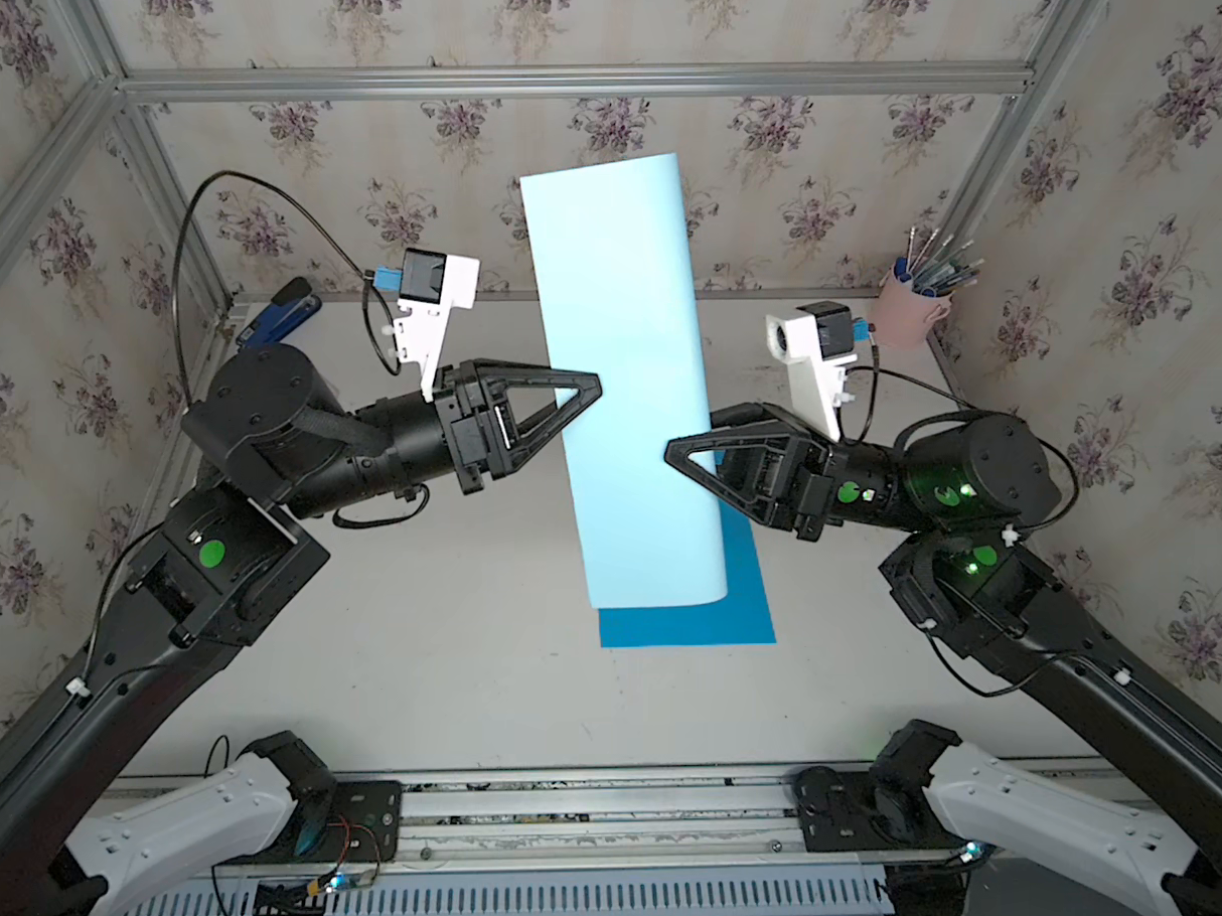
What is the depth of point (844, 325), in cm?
47.3
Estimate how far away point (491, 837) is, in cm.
74.1
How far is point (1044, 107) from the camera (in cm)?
98.4
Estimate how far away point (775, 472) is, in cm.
47.3
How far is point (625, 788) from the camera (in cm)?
77.8
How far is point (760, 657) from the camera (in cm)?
86.0
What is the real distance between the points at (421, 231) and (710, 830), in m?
0.890
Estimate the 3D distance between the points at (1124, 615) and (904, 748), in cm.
39.9
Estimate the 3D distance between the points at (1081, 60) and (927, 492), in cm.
78.6
